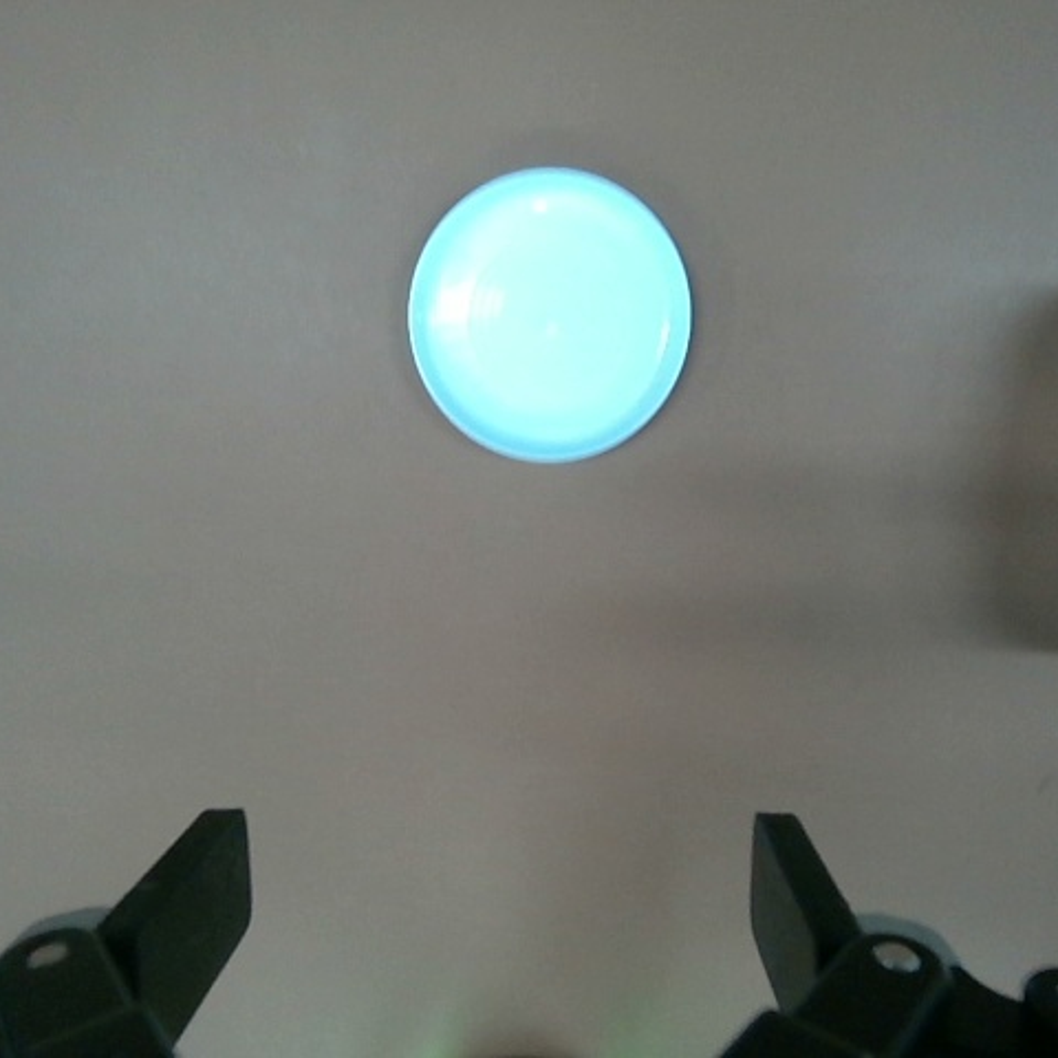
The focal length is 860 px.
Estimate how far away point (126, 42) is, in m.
0.550
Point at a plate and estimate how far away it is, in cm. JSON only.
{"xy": [549, 292], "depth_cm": 56.7}
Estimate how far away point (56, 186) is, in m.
0.568
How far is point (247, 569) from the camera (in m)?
0.617
